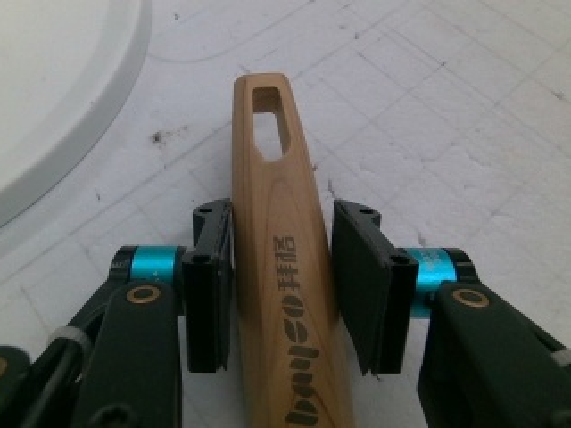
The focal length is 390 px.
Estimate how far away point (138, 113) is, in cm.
13.6
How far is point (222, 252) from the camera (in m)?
0.075
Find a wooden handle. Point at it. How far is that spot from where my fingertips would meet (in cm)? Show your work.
Where the fingertips would meet: at (277, 239), depth: about 11.4 cm
Wooden handle: at (282, 268), depth: about 7.7 cm
Ahead = object depth - fingertip depth = 7.7 - 11.4 = -3.7 cm
Right of the fingertips: about -0.2 cm
Down from the fingertips: about 0.3 cm
Total distance = sqrt(ahead^2 + right^2 + down^2) = sqrt((-3.7)^2 + (-0.2)^2 + 0.3^2) = 3.7 cm
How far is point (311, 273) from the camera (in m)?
0.077
